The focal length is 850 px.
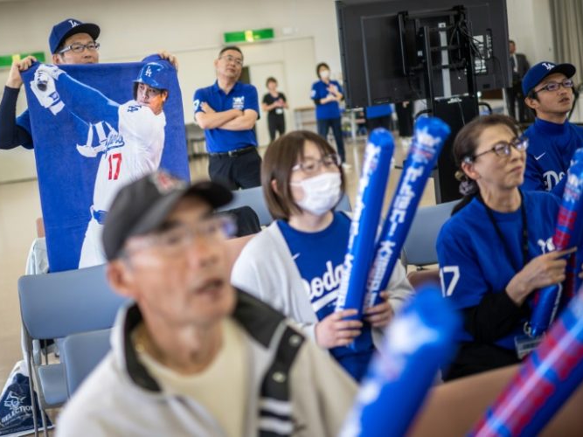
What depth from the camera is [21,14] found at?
1961cm

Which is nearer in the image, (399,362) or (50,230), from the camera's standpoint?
(399,362)

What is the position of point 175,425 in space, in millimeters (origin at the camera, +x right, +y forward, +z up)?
(-201, 1460, -357)

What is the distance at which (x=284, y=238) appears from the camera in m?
2.65

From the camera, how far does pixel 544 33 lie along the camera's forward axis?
17.2 m

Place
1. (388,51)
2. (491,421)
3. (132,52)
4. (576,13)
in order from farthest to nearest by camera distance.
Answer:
(132,52), (576,13), (388,51), (491,421)

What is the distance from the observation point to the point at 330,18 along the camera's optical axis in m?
20.9

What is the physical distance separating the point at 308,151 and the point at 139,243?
129 centimetres

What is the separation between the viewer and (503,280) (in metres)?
2.76

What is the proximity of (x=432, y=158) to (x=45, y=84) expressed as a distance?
284 cm

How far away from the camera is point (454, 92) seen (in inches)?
226

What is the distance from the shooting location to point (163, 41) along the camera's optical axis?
20.3m

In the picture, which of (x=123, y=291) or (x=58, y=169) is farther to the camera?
(x=58, y=169)

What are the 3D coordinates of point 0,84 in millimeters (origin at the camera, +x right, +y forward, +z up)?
(-6775, 19654, 3123)

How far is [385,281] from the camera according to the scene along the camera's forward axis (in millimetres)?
2403

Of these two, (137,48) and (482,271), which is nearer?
(482,271)

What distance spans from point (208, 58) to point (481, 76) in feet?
50.9

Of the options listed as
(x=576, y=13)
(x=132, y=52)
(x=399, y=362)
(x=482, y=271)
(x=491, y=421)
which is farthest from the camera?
(x=132, y=52)

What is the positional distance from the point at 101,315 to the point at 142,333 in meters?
2.12

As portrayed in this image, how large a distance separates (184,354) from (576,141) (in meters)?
3.15

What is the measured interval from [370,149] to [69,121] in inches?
106

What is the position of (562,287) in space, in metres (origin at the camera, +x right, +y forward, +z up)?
(0.84, 2.64, -0.22)

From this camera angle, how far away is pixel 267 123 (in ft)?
62.2
